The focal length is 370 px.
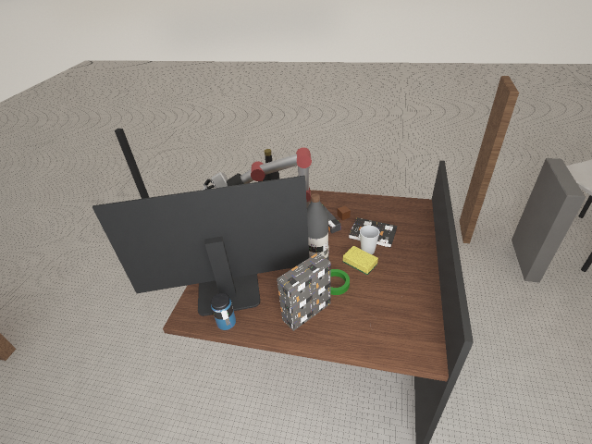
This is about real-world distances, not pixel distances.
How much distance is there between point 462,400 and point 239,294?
1.116 metres

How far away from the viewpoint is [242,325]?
125.0cm

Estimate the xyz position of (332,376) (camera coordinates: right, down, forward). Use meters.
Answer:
(0.172, 0.731, 1.754)

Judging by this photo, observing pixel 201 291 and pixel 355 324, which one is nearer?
pixel 355 324

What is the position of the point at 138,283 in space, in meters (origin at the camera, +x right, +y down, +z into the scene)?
(-0.529, 0.206, 1.247)

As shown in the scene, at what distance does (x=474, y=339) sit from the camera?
186.2 cm

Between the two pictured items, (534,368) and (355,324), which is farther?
(534,368)

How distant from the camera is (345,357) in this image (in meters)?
1.138

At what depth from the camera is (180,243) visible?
3.844ft

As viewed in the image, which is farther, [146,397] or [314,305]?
[146,397]

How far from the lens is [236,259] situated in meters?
1.254

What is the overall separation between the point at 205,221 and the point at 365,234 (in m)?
0.648

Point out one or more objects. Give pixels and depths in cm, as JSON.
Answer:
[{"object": "book", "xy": [384, 228], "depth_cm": 155.7}, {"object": "bottle", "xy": [317, 227], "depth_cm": 129.3}, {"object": "box", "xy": [305, 290], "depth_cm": 114.9}, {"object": "monitor", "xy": [211, 238], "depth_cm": 117.5}]

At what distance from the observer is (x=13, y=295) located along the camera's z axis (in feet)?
7.441

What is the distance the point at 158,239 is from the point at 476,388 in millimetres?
1515

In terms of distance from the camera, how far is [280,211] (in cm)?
115.8

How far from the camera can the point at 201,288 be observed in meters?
1.374

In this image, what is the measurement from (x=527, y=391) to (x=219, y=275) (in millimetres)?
1462
